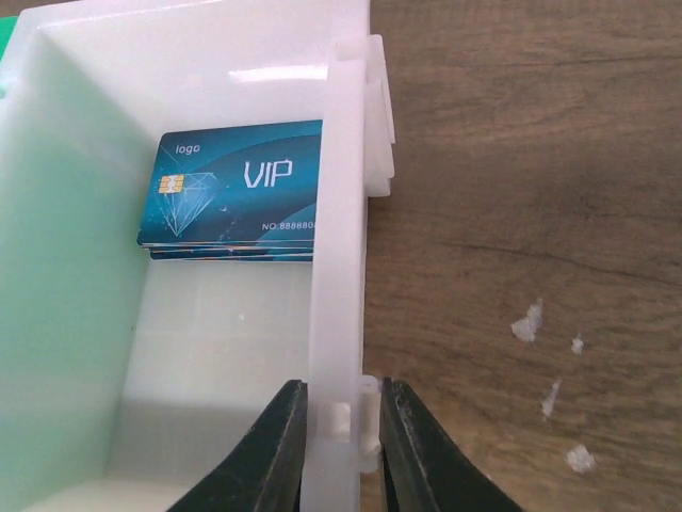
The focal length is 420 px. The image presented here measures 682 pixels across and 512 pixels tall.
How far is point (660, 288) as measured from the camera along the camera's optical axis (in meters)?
0.14

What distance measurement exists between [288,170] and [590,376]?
132mm

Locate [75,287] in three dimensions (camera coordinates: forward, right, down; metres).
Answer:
(0.146, -0.093, 0.011)

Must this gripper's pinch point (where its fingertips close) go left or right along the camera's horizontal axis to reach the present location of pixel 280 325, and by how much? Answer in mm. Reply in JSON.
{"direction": "left", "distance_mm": 25}

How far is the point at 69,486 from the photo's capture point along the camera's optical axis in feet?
0.47

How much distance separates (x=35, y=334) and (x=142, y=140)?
8.8cm

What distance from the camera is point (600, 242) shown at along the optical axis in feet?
0.51

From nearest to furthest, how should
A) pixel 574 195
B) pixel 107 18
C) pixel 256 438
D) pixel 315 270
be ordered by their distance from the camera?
pixel 256 438 → pixel 315 270 → pixel 107 18 → pixel 574 195

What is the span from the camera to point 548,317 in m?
0.15

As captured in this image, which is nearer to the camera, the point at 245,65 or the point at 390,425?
the point at 390,425

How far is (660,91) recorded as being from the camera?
0.17 metres

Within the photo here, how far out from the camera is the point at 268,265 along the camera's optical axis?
0.17m

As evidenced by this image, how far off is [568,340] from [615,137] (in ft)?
0.28

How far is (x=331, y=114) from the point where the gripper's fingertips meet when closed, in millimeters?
69

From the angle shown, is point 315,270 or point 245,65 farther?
point 245,65

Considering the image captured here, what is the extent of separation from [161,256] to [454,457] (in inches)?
5.95

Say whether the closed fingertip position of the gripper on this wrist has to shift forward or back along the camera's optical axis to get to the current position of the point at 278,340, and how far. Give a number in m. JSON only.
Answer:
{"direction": "forward", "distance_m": 0.067}

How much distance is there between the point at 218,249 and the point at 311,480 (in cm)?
10.7

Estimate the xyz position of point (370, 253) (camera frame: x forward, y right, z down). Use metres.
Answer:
(0.172, 0.013, -0.001)

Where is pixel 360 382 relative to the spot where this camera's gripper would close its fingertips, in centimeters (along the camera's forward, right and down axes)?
(-1.3, 0.3, -0.9)

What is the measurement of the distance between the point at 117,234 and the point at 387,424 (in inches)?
5.37

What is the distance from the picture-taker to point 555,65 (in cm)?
18.2

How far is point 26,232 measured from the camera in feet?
0.42

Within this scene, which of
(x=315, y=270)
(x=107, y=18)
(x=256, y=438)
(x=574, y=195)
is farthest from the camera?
(x=574, y=195)

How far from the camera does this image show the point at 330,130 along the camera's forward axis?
0.327 feet

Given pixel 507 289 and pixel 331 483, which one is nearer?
pixel 331 483

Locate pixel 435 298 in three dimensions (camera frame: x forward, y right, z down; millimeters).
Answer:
(160, 37, 16)
